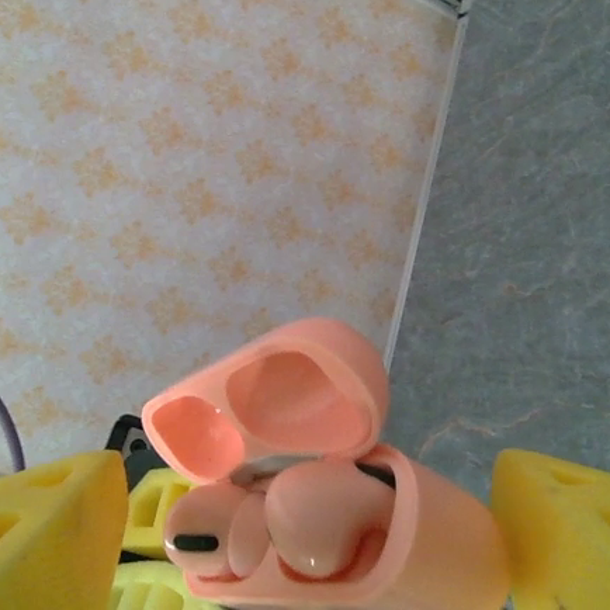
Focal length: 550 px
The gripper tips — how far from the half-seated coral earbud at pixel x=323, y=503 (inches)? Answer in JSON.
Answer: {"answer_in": 0.7}
